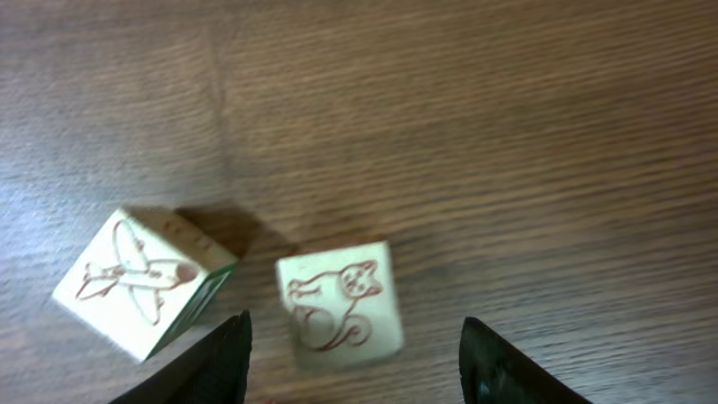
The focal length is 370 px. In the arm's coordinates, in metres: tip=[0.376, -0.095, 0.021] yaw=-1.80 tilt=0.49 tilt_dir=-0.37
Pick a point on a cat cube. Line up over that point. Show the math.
Cat cube: at (338, 293)
Spot straight below the gripper: (354, 333)
Offset right in the image: about -0.004 m
Offset up in the image: about 0.010 m
Image right, in the arm's axes = (cos(yaw), sin(yaw)) = (cos(-1.80), sin(-1.80)) = (-0.227, -0.974)
Image up, in the arm's axes = (-sin(yaw), cos(yaw)) = (0.974, -0.227)
Move = offset right * image right + offset up * image up = -0.004 * (-0.227, -0.974) + 0.010 * (0.974, -0.227) = (0.011, 0.002) m
Target = tip + move = (0.376, -0.095) + (0.011, 0.002) = (0.387, -0.093) m
Distance to move = sqrt(0.011^2 + 0.002^2) = 0.011 m
Already lined up (within 0.02 m)? 0.011 < 0.02, so yes
